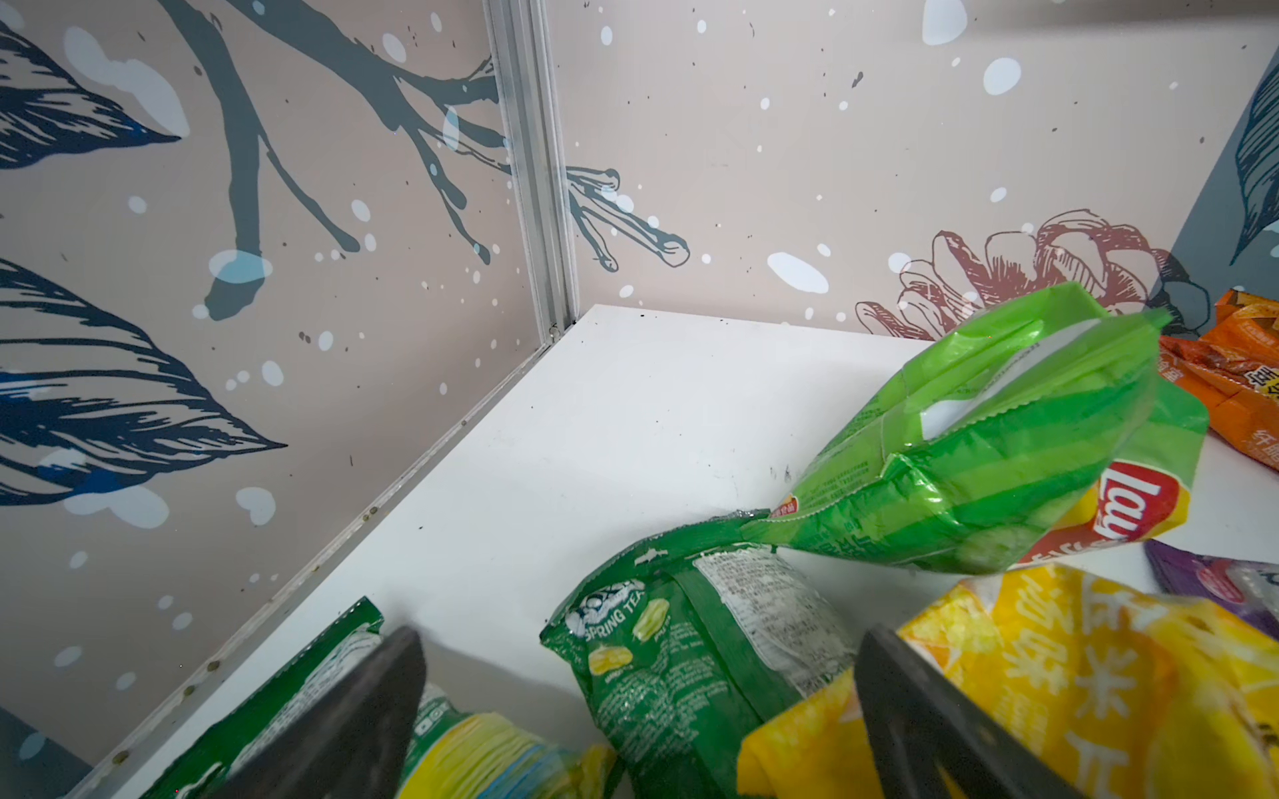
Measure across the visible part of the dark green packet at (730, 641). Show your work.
Physical size ≈ 10.5 cm
Opposite edges: (597, 726), (814, 589)
Size in pixels = √((814 − 597)² + (726 − 589)²) = 257 px
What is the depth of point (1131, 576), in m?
0.23
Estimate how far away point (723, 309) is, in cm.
50.3
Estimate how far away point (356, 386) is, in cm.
33.4
